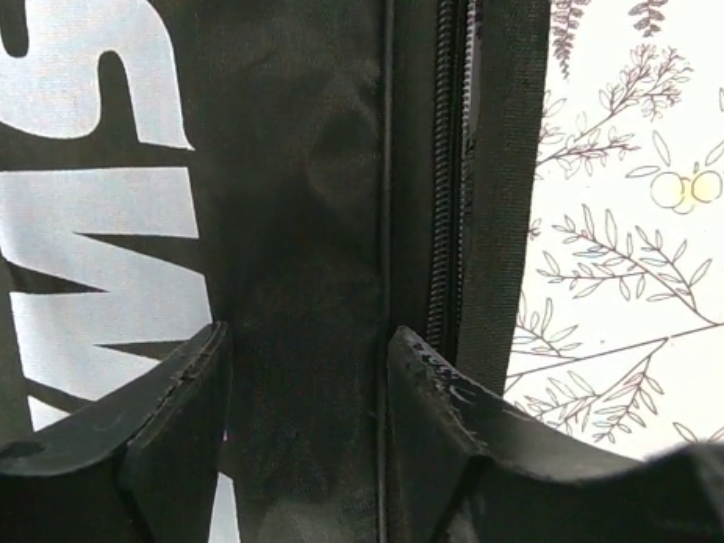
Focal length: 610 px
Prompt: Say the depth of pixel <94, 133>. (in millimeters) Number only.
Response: 135

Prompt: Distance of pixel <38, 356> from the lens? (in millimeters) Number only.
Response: 144

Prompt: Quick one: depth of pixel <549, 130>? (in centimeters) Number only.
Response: 15.2

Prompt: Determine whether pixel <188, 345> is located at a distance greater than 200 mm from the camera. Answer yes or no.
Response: no

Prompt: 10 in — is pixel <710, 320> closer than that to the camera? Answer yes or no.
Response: yes

